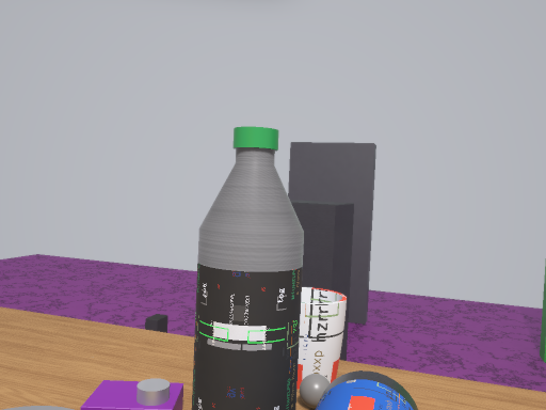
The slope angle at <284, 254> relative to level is 90 degrees.
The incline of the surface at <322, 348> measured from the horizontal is 85 degrees.
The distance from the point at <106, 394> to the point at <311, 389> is 161 mm.
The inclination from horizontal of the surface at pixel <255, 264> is 90 degrees.
